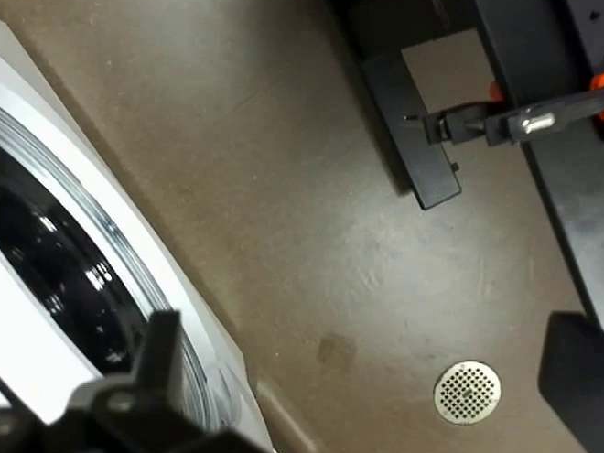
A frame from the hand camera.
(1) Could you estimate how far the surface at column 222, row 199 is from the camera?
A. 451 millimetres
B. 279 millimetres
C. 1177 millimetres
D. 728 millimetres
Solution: C
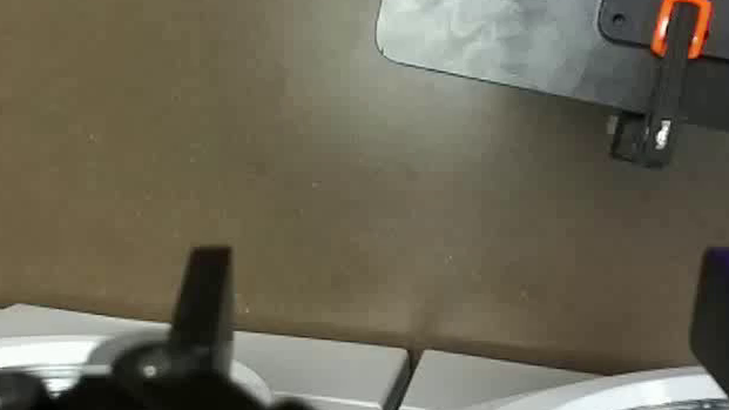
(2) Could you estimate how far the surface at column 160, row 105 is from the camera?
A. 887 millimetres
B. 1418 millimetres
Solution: B
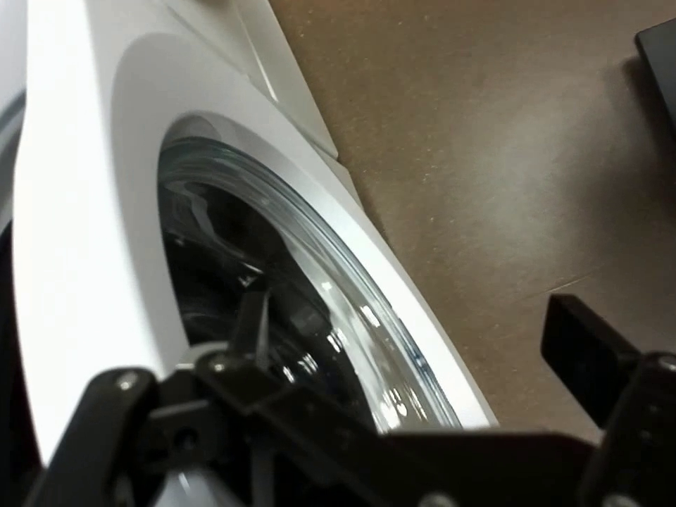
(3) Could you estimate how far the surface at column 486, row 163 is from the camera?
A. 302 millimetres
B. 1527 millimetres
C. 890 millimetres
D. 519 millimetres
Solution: C
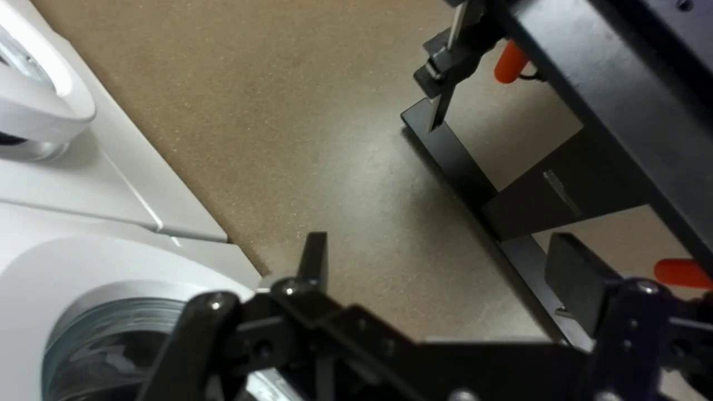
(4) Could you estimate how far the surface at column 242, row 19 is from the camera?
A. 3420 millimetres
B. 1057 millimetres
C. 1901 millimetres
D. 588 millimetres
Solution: B
